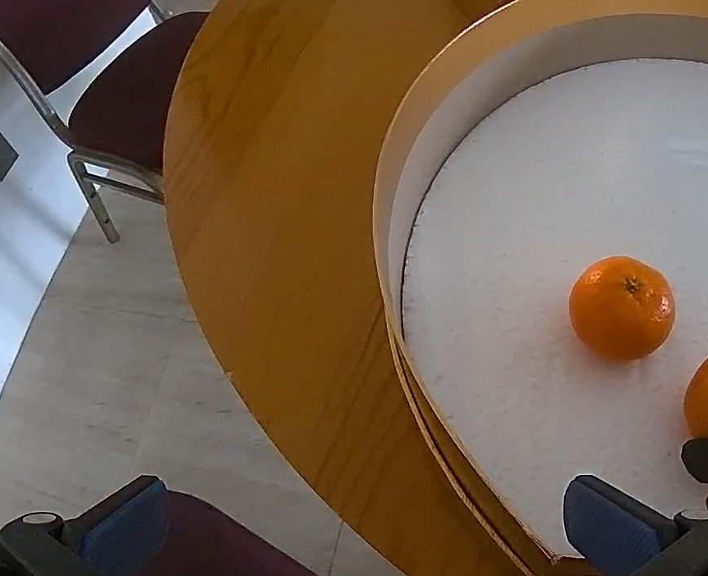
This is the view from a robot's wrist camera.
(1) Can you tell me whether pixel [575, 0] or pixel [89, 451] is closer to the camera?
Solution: pixel [575, 0]
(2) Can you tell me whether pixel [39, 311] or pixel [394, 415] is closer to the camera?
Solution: pixel [394, 415]
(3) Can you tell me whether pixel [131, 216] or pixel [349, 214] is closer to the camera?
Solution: pixel [349, 214]
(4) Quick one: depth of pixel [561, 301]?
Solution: 265 mm
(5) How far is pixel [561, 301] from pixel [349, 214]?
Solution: 126 mm
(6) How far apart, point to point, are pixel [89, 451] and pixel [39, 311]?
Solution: 437 mm
